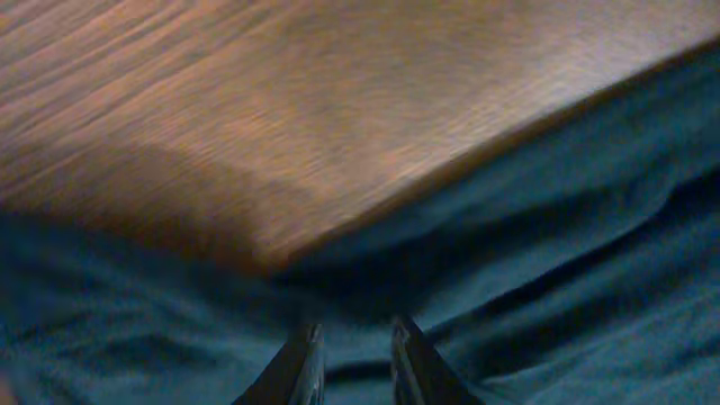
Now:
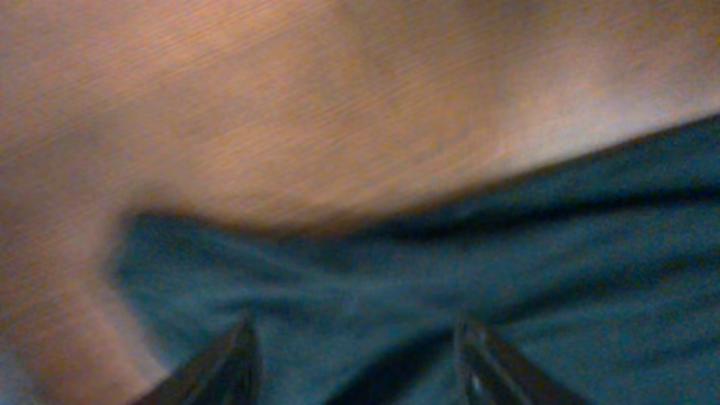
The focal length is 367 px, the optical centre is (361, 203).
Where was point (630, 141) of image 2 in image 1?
out of view
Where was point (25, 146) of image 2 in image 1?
out of view
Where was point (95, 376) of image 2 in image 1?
out of view
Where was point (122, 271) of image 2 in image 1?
out of view
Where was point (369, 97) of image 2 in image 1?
out of view
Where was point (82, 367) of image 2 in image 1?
out of view
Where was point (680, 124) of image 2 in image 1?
out of view
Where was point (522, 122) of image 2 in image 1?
out of view
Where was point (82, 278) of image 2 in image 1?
out of view
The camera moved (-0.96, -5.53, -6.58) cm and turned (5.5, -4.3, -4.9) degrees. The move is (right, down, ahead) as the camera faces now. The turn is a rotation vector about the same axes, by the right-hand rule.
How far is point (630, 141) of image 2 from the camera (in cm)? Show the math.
In image 1: out of view, so can't triangulate
Estimated depth ≈ 19.5 cm
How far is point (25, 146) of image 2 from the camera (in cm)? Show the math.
In image 1: out of view, so can't triangulate
Estimated depth ≈ 18.1 cm
